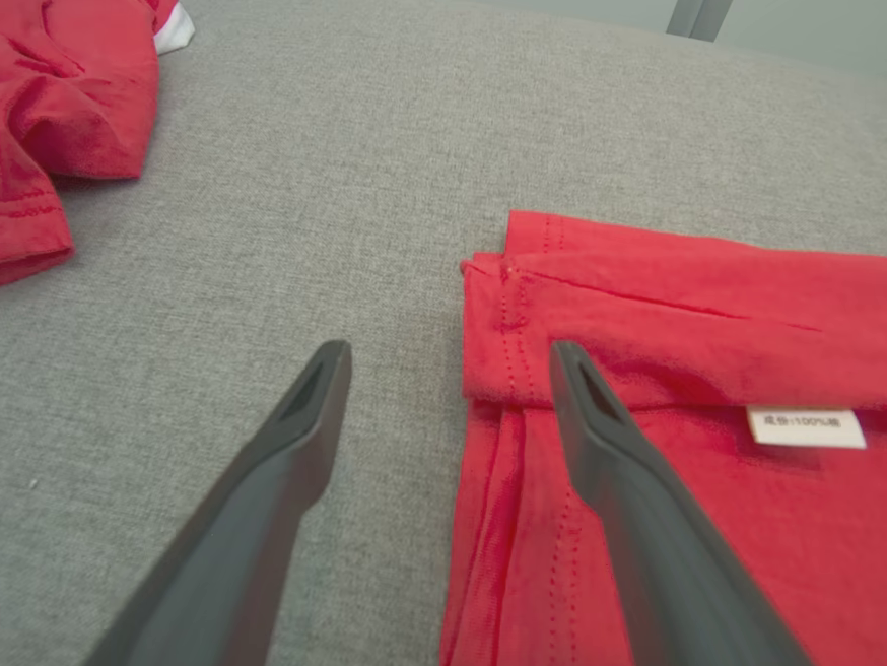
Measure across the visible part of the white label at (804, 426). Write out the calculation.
Real span ≈ 2.8 cm
Endpoints: (749, 425), (862, 429)
Apparent span = √((862 − 749)² + (429 − 425)²) = 113 px
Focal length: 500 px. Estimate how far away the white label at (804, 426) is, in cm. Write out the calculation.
Depth = focal length × real span / apparent span = 500 × 2.8 / 113 = 12.4 cm
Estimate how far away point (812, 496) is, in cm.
12.8
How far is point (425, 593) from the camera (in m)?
0.117
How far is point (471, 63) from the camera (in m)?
0.269
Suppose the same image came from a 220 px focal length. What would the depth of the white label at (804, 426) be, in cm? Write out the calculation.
Depth = focal length × real span / apparent span = 220 × 2.8 / 113 = 5.5 cm
